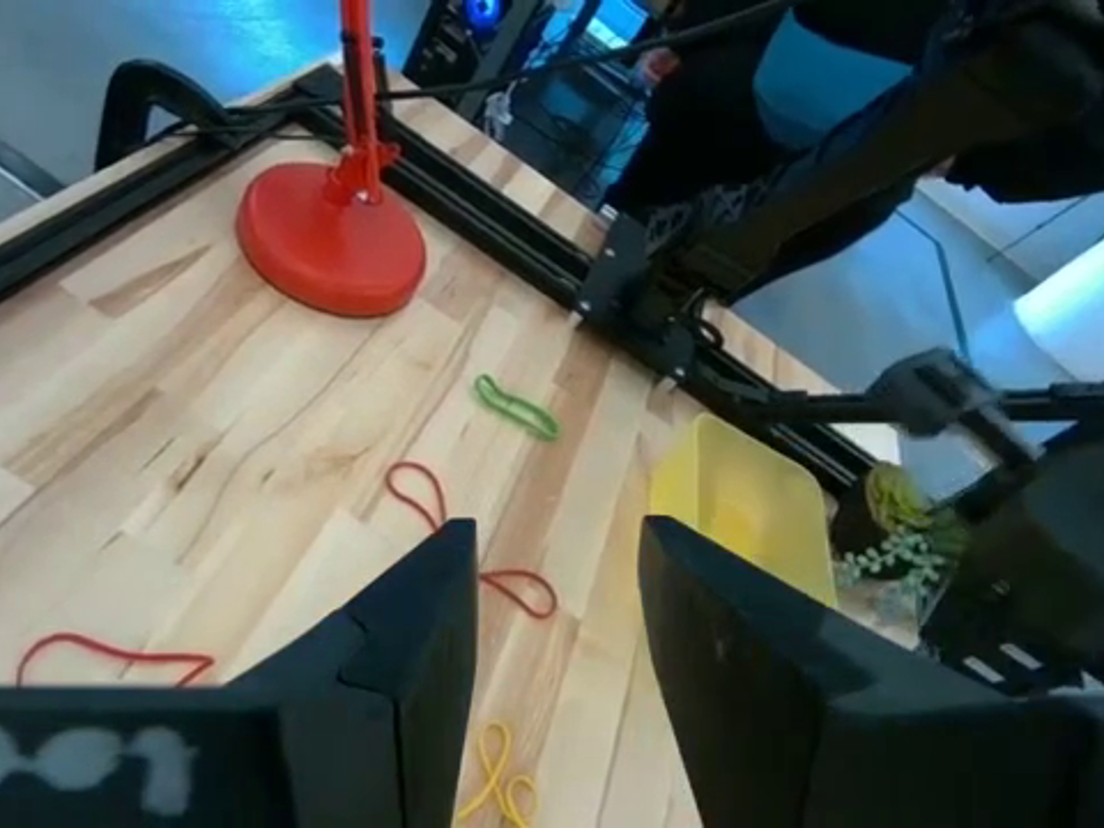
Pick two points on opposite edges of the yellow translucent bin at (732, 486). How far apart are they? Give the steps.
Physical size ~ 14.5 cm
Opposite edges: (666, 455), (827, 541)
Size in the image = sqrt((827 - 666)**2 + (541 - 455)**2) = 183 px
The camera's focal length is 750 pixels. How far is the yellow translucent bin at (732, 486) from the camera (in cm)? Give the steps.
Distance from the camera = focal length * physical size / size in the image = 750 * 14.5 / 183 = 59.4 cm
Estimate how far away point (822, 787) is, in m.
0.061
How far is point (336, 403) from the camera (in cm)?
50.8
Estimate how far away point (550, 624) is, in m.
0.486
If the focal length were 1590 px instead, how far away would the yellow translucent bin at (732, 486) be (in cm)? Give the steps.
Distance from the camera = focal length * physical size / size in the image = 1590 * 14.5 / 183 = 126.0 cm
